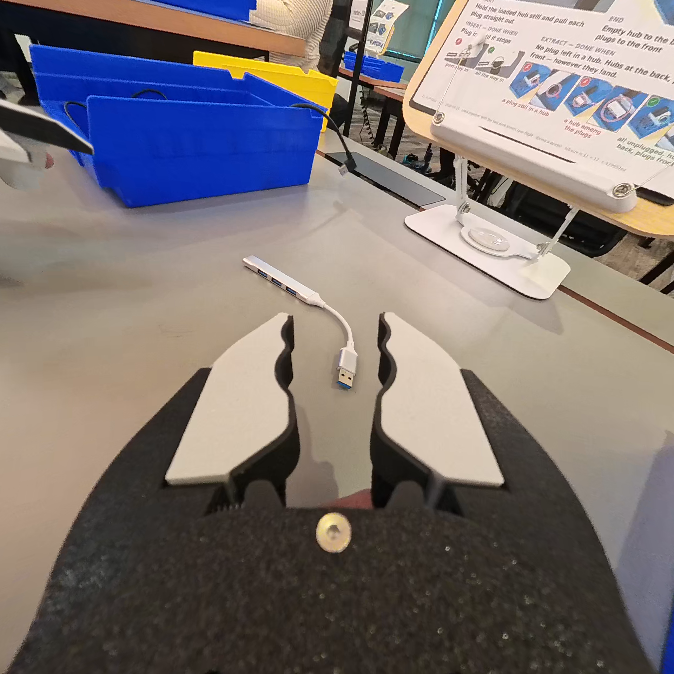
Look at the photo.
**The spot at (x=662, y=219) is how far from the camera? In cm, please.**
That's 23.8 cm.

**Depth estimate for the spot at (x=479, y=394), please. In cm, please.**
It's 8.3 cm away.

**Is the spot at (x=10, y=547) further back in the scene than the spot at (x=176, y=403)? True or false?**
True.

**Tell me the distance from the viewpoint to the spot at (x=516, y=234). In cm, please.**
It's roughly 48.8 cm from the lens.

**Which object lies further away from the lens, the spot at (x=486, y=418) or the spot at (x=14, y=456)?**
The spot at (x=14, y=456) is deeper.

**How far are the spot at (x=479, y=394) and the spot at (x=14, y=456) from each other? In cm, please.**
Looks like 22.2 cm.

